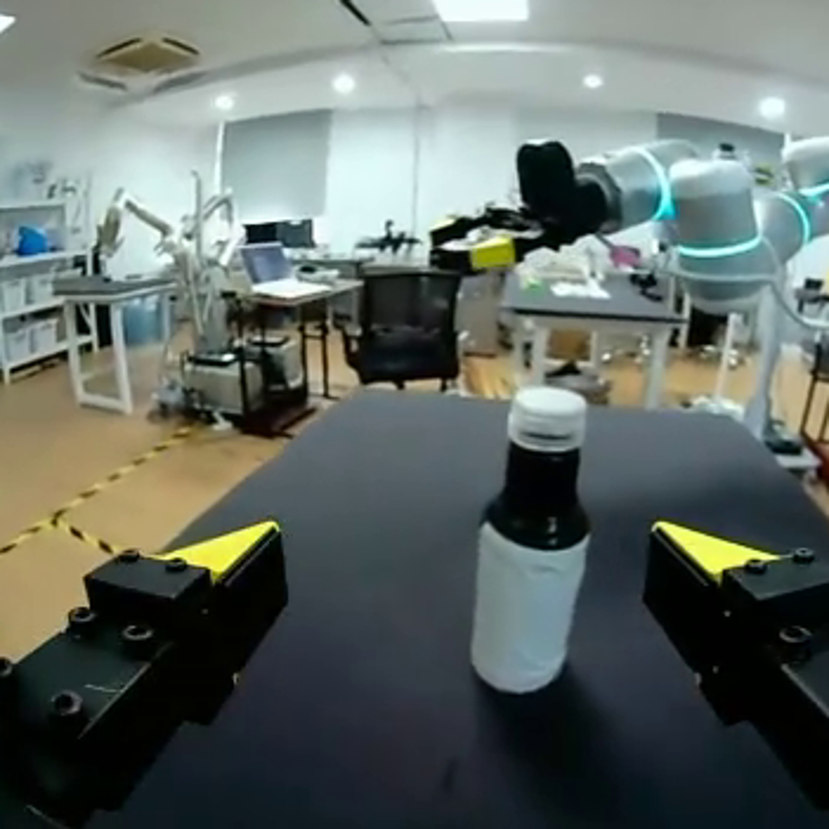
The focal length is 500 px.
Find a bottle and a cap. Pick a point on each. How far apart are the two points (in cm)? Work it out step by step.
Bottle: pixel (530, 560), depth ≈ 24.4 cm
Cap: pixel (546, 419), depth ≈ 24.2 cm
Difference across the image ≈ 7.7 cm
Depth difference = 24.4 − 24.2 = 0.2 cm
Straight-line distance = √(difference across the image² + depth difference²) = √(7.7² + 0.2²) = 7.7 cm
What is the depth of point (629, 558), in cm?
41.5
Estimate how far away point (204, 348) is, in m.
2.392
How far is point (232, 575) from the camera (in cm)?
8.6
